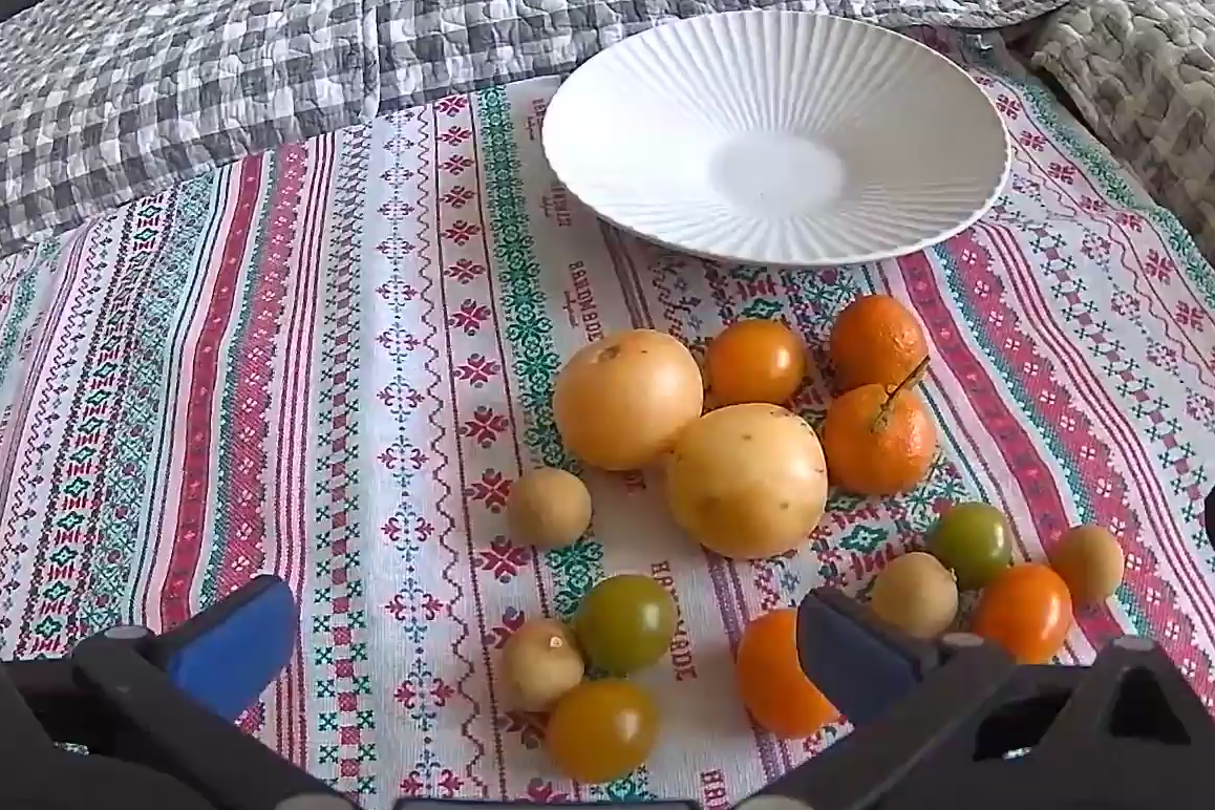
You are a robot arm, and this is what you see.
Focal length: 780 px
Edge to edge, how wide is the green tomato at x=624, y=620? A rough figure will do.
Roughly 3 centimeters

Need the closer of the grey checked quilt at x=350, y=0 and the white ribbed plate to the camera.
The white ribbed plate

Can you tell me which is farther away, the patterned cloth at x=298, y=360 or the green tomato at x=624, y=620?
The patterned cloth

